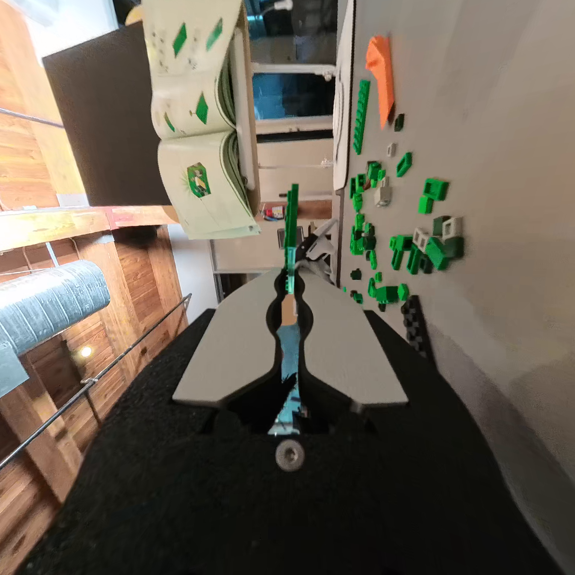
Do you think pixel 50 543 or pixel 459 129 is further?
pixel 459 129

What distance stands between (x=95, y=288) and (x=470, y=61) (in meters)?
2.616

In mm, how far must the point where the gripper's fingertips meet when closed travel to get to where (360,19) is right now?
323

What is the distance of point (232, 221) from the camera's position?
44.6 cm

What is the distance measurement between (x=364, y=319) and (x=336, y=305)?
0.041 ft

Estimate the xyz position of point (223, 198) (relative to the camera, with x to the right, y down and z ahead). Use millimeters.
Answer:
(-109, -151, 409)

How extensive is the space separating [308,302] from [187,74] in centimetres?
45.0

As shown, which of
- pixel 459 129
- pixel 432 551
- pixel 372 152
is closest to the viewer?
pixel 432 551

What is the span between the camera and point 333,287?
0.360ft

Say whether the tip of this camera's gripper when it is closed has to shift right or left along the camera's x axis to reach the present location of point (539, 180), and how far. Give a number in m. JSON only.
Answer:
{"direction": "right", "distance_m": 0.067}

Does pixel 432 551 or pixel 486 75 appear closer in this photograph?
pixel 432 551

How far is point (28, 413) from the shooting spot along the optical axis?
6.654 feet

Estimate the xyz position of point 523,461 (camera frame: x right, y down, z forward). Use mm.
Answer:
(69, 50, 70)

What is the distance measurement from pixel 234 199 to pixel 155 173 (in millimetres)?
219

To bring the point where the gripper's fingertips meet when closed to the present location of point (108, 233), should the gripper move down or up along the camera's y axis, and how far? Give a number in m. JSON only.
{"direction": "up", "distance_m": 0.611}

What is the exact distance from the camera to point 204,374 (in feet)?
0.230

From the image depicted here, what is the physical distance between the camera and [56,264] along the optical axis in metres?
1.991

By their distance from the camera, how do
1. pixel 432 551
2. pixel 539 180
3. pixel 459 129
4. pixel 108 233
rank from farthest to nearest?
1. pixel 108 233
2. pixel 459 129
3. pixel 539 180
4. pixel 432 551

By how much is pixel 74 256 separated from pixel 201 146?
3.319 metres

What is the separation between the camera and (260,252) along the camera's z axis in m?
4.045

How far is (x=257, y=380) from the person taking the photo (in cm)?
6.8

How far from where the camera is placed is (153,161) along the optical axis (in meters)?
0.481

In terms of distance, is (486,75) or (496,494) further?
(486,75)

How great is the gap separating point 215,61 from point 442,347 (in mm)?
439

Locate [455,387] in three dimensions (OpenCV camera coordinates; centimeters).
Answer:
(7.1, 4.2, 10.1)

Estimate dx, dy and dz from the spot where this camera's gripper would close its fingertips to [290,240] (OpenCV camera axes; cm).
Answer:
(0.0, -1.1, -4.2)

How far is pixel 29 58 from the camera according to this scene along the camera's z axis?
2147 millimetres
